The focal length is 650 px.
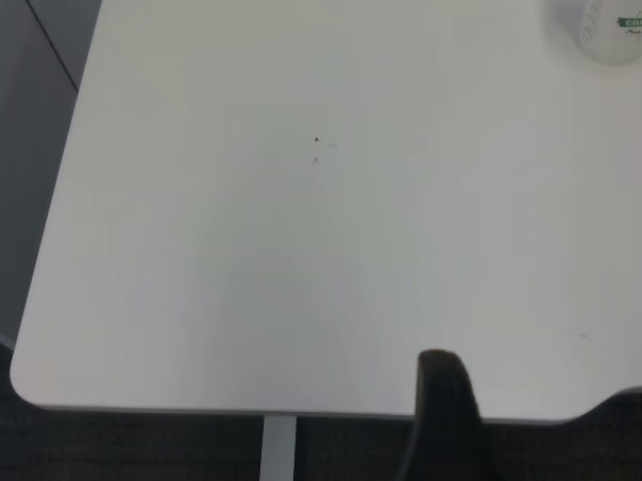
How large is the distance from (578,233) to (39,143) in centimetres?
66.2

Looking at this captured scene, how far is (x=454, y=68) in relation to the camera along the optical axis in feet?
1.94

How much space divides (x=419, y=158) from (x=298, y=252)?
0.13 m

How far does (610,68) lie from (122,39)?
447 mm

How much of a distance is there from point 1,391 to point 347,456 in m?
0.68

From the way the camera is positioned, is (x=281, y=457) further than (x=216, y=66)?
Yes

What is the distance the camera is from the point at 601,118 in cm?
55.8

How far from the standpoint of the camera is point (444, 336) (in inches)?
18.79

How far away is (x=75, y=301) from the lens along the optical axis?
50.5 cm

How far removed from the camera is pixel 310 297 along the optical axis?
19.52 inches

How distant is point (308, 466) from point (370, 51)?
826 mm

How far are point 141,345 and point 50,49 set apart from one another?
0.52 meters

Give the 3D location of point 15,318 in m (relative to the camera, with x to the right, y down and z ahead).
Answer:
(-0.387, 0.099, 0.839)

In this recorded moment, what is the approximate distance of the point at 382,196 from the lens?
533 millimetres

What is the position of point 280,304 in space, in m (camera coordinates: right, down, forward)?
(-0.031, 0.049, 0.495)

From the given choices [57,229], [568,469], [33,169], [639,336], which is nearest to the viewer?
[639,336]

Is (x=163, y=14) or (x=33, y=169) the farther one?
(x=33, y=169)

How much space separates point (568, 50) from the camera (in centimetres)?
59.3

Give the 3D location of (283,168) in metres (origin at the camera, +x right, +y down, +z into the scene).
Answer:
(-0.032, -0.061, 0.550)

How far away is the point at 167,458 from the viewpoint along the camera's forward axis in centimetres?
120.6

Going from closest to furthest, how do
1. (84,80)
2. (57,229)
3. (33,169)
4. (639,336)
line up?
(639,336)
(57,229)
(84,80)
(33,169)

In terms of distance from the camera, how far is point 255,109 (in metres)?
0.58
